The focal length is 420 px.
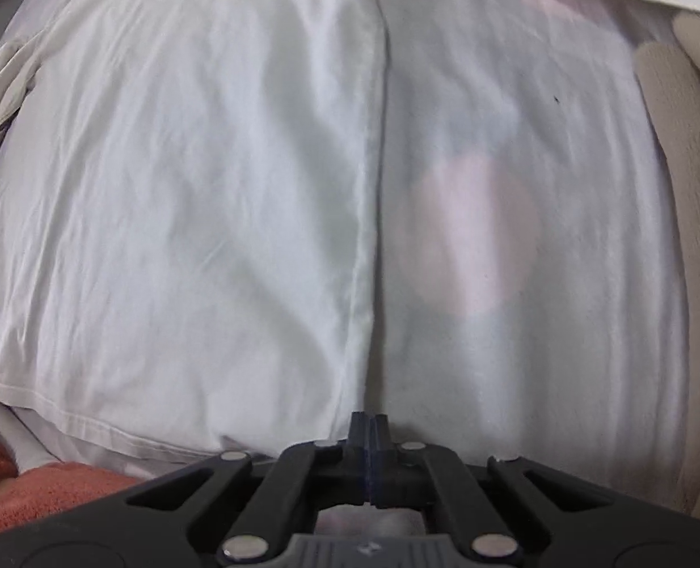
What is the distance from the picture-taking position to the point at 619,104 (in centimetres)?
15.6

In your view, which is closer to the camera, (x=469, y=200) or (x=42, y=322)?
(x=469, y=200)

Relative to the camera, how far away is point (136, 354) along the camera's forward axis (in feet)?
0.78

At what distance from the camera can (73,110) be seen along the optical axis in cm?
32.3

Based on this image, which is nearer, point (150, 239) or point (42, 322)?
point (150, 239)

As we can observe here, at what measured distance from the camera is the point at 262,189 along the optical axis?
0.701 ft

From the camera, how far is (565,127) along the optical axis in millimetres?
164

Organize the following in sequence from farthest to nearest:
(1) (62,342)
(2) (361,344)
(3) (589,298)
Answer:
(1) (62,342) → (2) (361,344) → (3) (589,298)

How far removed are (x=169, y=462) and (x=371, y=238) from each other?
17.4 cm

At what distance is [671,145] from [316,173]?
0.529 ft

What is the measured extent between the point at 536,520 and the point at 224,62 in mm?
291

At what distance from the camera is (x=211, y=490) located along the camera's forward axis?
7.1 centimetres

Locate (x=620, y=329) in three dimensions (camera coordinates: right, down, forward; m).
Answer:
(0.106, 0.016, 0.142)

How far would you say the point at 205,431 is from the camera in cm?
20.8

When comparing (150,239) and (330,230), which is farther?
(150,239)

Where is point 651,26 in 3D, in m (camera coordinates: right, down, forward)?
(0.158, -0.146, 0.154)

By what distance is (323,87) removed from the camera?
0.679ft

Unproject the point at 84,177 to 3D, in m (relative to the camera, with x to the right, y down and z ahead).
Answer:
(-0.221, -0.093, 0.296)

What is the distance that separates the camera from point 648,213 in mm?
145

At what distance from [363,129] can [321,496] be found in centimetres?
16.3

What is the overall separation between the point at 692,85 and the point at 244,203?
0.731ft

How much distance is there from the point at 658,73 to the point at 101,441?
0.39 metres

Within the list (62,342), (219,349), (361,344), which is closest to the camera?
(361,344)
